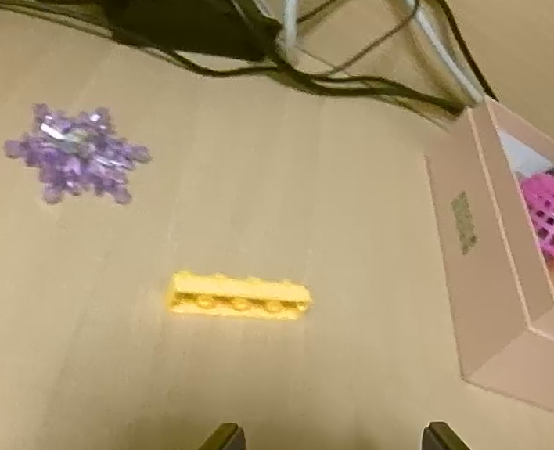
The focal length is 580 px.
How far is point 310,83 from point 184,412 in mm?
263

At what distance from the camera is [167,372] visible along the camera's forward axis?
0.217m

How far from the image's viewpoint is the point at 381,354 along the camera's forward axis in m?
0.274

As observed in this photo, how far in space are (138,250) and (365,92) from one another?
25.6 cm

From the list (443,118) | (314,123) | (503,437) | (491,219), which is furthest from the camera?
(443,118)

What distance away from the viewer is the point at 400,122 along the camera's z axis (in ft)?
1.478

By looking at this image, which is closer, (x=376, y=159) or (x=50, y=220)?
(x=50, y=220)

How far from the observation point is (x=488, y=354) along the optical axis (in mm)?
277

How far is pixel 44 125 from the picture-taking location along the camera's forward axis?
0.272 metres

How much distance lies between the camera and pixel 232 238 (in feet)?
0.921

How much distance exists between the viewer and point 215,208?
0.952ft

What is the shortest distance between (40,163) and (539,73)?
374 millimetres

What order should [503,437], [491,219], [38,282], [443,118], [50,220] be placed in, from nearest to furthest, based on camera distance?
[38,282] → [50,220] → [503,437] → [491,219] → [443,118]

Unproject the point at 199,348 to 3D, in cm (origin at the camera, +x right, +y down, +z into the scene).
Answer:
(-3.1, 4.9, 23.1)

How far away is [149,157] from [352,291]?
0.401 ft

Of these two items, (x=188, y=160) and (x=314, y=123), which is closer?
(x=188, y=160)

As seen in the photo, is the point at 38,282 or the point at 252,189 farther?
the point at 252,189

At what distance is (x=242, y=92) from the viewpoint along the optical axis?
14.69 inches

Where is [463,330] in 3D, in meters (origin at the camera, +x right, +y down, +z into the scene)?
(0.100, 0.056, 0.303)

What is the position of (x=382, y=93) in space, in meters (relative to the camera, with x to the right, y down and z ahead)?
(0.080, -0.104, 0.449)

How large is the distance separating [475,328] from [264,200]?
0.129m

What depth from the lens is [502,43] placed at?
422 mm

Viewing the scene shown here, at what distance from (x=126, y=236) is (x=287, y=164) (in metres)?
0.121
